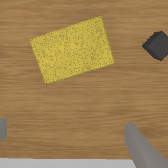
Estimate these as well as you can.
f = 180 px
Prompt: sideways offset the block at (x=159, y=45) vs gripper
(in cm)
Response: Something like 12 cm right.

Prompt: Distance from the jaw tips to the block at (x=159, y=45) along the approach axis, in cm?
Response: Approximately 15 cm.

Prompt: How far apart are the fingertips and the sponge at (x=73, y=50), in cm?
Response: Something like 15 cm.

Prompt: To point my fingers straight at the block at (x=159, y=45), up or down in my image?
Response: Up in the wrist-cam view.

